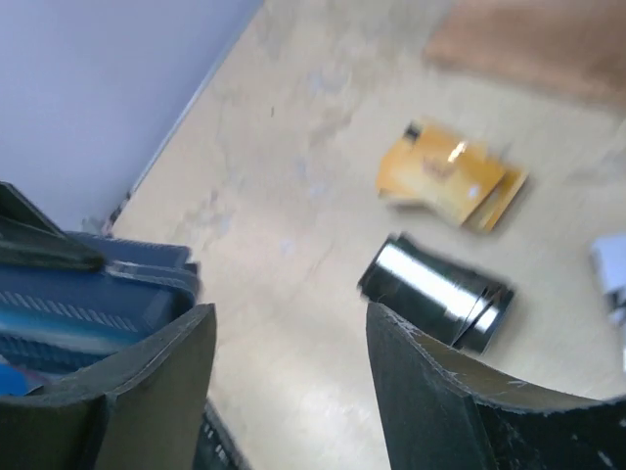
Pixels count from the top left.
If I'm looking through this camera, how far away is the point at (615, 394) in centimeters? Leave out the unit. 27.1
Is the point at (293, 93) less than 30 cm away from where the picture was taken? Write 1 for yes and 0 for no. 0
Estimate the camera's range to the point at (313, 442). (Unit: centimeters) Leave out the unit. 37.0
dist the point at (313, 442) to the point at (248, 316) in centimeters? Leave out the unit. 14.7
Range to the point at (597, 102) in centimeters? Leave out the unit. 33.4
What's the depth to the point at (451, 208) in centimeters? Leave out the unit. 34.7
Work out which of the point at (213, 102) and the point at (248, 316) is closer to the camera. point at (248, 316)
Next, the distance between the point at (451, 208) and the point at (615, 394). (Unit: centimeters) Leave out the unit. 16.4
